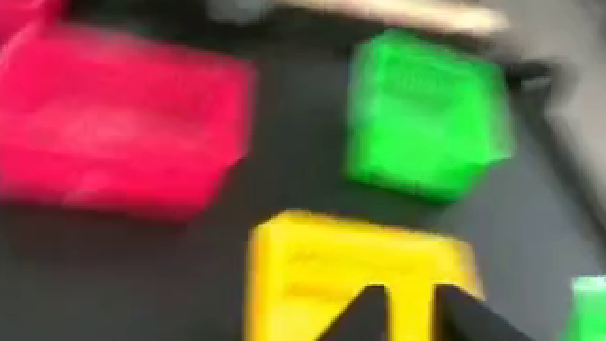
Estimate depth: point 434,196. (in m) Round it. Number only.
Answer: 0.50
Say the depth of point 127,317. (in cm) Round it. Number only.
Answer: 35
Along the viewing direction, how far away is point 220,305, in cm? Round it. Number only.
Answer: 37
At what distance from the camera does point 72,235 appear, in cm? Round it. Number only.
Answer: 39
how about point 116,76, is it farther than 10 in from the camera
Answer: yes
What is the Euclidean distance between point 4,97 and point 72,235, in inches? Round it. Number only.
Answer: 4
